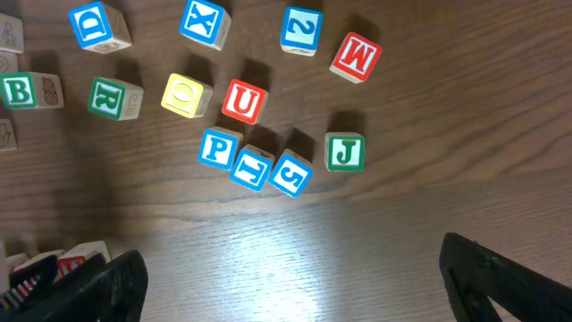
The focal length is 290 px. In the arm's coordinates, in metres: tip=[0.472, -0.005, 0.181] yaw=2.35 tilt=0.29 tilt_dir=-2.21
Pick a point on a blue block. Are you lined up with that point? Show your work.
Blue block: at (292, 173)
Where the gripper would land: (291, 174)
Gap right in the image ~ 0.001 m
Gap up in the image ~ 0.002 m
Image right, in the arm's axes = (cos(yaw), sin(yaw)) = (cos(2.35), sin(2.35)) = (-0.703, 0.711)
Image up, in the arm's axes = (-sin(yaw), cos(yaw)) = (-0.711, -0.703)
Move = gap right * image right + gap up * image up = 0.001 * (-0.703, 0.711) + 0.002 * (-0.711, -0.703) = (-0.002, -0.001) m
Goal = tip + move = (0.472, -0.005) + (-0.002, -0.001) = (0.470, -0.006) m
Length of the move = sqrt((-0.002)**2 + (-0.001)**2) = 0.002 m
Lined up (within 0.02 m)? 0.002 < 0.02, so yes
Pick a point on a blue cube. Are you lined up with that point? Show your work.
Blue cube: at (302, 19)
Where the gripper would land: (291, 174)
Gap right in the image ~ 0.006 m
Gap up in the image ~ 0.126 m
Image right, in the arm's axes = (cos(yaw), sin(yaw)) = (cos(2.35), sin(2.35)) = (-0.703, 0.711)
Image up, in the arm's axes = (-sin(yaw), cos(yaw)) = (-0.711, -0.703)
Move = gap right * image right + gap up * image up = 0.006 * (-0.703, 0.711) + 0.126 * (-0.711, -0.703) = (-0.094, -0.084) m
Goal = tip + move = (0.472, -0.005) + (-0.094, -0.084) = (0.378, -0.089) m
Length of the move = sqrt((-0.094)**2 + (-0.084)**2) = 0.126 m
Lined up (within 0.02 m)? 0.126 >= 0.02, so no
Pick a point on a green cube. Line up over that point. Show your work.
Green cube: at (344, 153)
Where the gripper would land: (291, 174)
Gap right in the image ~ 0.044 m
Gap up in the image ~ 0.020 m
Image right, in the arm's axes = (cos(yaw), sin(yaw)) = (cos(2.35), sin(2.35)) = (-0.703, 0.711)
Image up, in the arm's axes = (-sin(yaw), cos(yaw)) = (-0.711, -0.703)
Move = gap right * image right + gap up * image up = 0.044 * (-0.703, 0.711) + 0.020 * (-0.711, -0.703) = (-0.045, 0.017) m
Goal = tip + move = (0.472, -0.005) + (-0.045, 0.017) = (0.427, 0.012) m
Length of the move = sqrt((-0.045)**2 + 0.017**2) = 0.048 m
Already lined up (within 0.02 m)? 0.048 >= 0.02, so no
